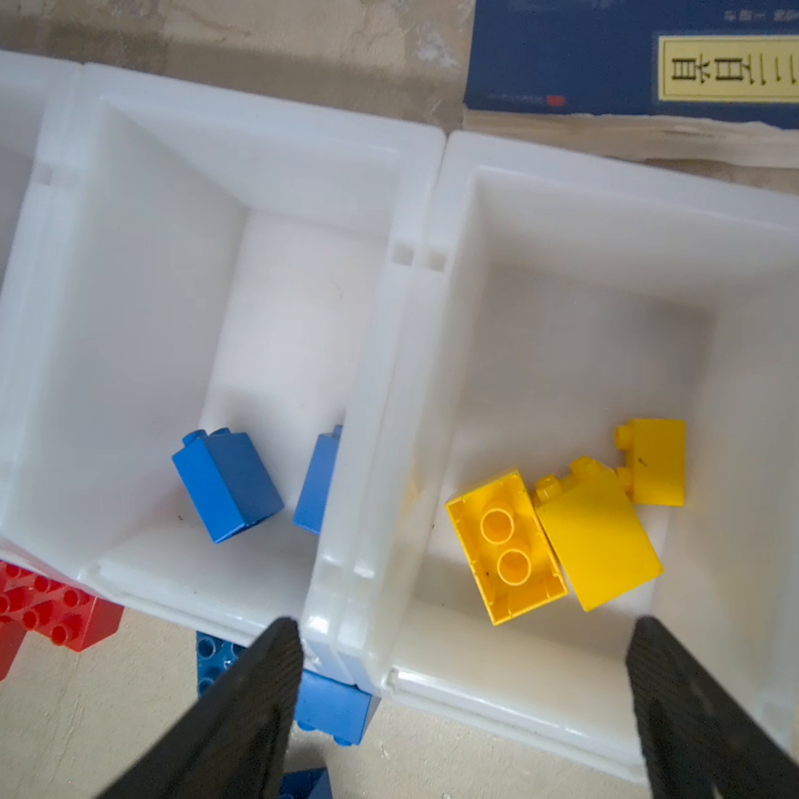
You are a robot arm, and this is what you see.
Prompt: Seen from the camera, in which direction would pushing the square blue brick seen at 222,470 sideways never bring it nearer to the yellow brick seen at 599,539: left or right?
Options: right | left
Response: left

Prompt: From the camera, which is not to the right of the other, the square blue brick seen at 222,470 or the yellow brick seen at 599,539?
Options: the yellow brick | the square blue brick
Response: the square blue brick

